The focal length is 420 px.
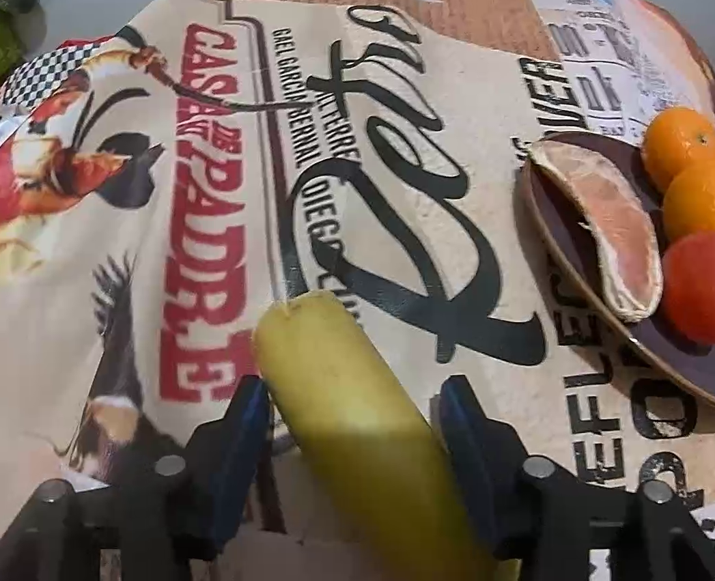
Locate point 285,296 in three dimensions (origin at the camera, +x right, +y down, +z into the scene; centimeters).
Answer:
(-2.6, 0.2, 15.1)

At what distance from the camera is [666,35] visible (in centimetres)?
30.1

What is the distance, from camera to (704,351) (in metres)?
0.138

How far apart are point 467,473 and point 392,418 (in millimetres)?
25

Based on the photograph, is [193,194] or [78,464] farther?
[193,194]

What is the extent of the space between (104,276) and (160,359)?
4.5 centimetres

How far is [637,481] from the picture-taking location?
118mm

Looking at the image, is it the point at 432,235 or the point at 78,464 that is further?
the point at 432,235

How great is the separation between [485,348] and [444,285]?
0.029 meters

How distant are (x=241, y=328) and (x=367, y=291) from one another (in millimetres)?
48

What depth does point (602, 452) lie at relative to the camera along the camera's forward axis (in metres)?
0.125

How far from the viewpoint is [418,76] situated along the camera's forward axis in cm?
23.7

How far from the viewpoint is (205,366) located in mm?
137

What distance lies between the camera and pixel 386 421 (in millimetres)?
102

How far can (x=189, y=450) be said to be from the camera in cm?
8.1

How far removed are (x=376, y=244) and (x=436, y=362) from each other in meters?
0.053

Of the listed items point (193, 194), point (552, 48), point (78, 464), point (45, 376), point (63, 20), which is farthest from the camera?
point (63, 20)

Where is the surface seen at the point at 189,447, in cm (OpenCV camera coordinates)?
(-3.7, 3.4, 8.2)

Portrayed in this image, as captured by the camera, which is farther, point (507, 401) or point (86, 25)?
point (86, 25)

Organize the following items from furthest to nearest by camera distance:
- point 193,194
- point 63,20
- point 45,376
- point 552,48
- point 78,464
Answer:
point 63,20 > point 552,48 > point 193,194 > point 45,376 > point 78,464

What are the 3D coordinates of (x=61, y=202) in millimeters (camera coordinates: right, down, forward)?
(-123, -36, 140)

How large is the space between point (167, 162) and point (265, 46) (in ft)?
0.447

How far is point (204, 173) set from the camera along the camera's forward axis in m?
0.178
